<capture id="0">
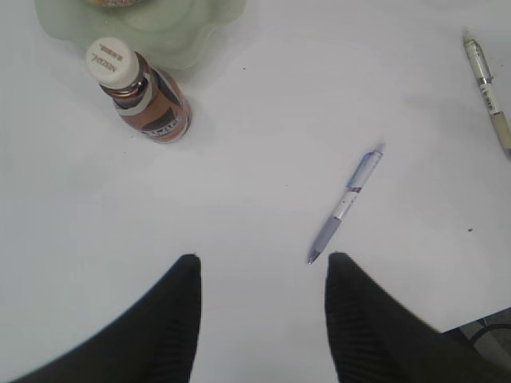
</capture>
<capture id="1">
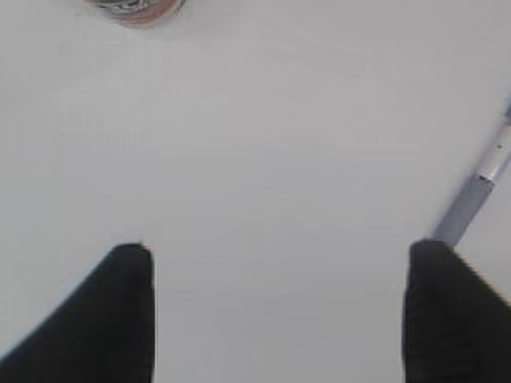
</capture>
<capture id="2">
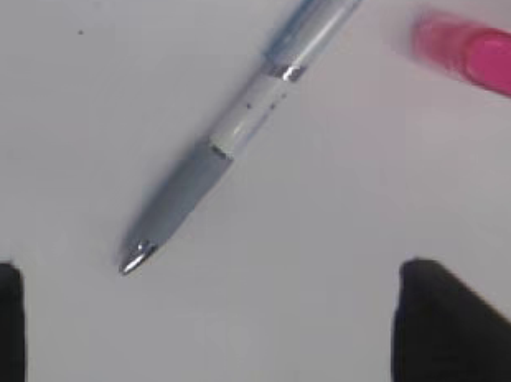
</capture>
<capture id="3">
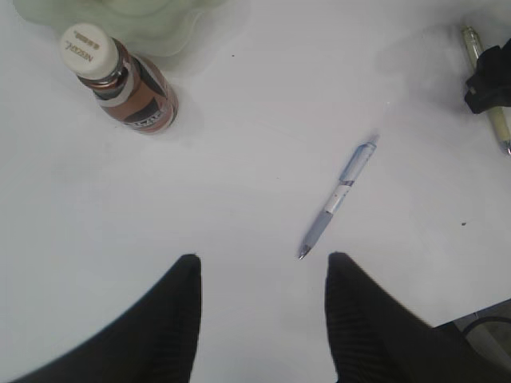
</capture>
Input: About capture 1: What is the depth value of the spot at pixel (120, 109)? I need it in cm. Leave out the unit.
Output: 42.5
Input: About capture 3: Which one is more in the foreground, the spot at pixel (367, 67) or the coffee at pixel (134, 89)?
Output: coffee at pixel (134, 89)
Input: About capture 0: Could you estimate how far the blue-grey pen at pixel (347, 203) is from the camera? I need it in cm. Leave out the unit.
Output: 40.7
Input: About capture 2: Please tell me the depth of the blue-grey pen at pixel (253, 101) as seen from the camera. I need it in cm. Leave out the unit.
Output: 27.6
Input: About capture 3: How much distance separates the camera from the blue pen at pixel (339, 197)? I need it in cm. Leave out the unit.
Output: 39.6
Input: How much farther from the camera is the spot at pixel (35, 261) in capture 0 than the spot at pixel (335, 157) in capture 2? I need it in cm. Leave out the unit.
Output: 11.7
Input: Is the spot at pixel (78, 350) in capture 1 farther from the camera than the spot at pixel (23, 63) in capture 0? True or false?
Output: False.
